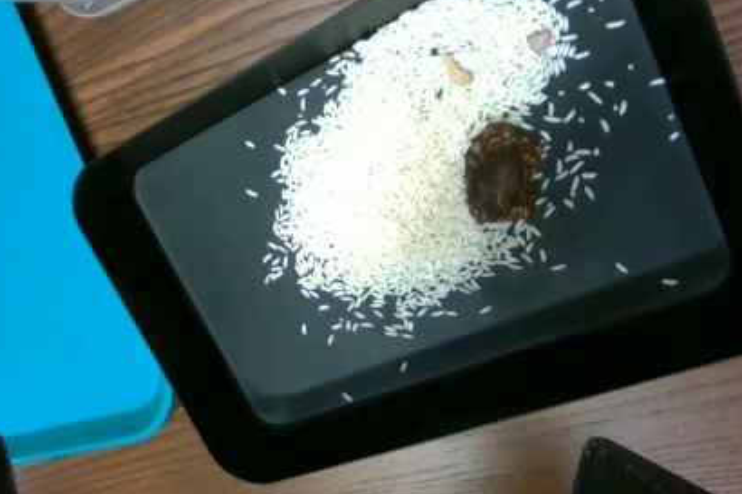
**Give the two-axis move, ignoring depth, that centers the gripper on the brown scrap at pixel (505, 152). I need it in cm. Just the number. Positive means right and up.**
8.8, 0.8

